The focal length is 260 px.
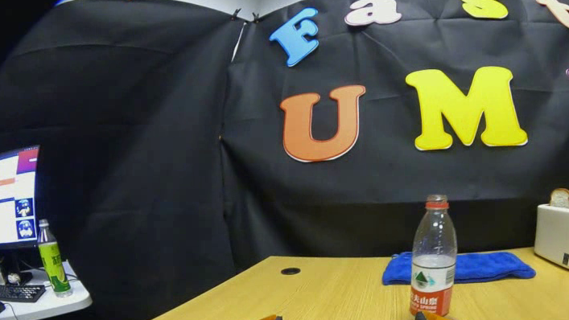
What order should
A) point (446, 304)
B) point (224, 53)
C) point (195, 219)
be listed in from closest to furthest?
1. point (446, 304)
2. point (195, 219)
3. point (224, 53)

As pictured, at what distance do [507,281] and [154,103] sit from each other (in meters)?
1.123

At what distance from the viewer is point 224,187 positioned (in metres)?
0.890

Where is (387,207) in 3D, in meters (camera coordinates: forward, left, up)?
(0.605, -0.264, -0.134)

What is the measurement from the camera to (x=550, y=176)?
0.389 meters

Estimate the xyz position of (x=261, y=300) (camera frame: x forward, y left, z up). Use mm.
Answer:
(404, 58, -285)

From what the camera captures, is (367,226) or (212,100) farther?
(212,100)

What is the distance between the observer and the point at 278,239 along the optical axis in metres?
0.786

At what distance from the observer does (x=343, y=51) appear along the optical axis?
2.740ft

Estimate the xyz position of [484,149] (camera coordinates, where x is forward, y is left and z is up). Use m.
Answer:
(0.508, -0.500, 0.060)

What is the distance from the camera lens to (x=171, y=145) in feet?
2.637

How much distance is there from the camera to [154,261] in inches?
25.95

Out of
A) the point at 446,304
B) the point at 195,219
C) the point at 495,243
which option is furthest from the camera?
the point at 195,219

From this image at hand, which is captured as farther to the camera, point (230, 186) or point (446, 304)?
point (230, 186)

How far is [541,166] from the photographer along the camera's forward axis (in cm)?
40.8

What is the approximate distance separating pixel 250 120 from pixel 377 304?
0.773 m

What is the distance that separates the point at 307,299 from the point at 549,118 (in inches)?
31.77

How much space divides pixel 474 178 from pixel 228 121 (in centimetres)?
84.0

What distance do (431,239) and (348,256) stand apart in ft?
1.515

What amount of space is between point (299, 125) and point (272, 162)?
0.158 m

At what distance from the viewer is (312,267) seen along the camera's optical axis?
577 millimetres

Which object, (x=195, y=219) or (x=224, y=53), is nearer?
(x=195, y=219)

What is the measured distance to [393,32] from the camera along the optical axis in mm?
744
